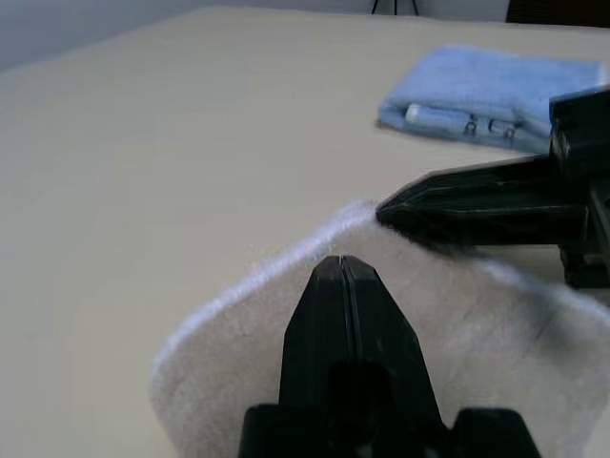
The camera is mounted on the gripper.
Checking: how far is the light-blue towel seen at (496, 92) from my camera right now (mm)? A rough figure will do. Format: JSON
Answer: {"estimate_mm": 286}
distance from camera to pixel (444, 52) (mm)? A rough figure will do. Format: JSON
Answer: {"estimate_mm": 371}
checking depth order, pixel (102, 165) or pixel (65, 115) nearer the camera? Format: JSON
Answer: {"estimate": "pixel (102, 165)"}
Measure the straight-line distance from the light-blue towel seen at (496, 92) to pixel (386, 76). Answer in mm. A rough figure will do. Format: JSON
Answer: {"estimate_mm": 179}
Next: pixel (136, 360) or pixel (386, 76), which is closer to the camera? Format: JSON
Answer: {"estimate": "pixel (136, 360)"}
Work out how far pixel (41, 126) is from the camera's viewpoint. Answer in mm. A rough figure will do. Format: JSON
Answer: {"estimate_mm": 441}
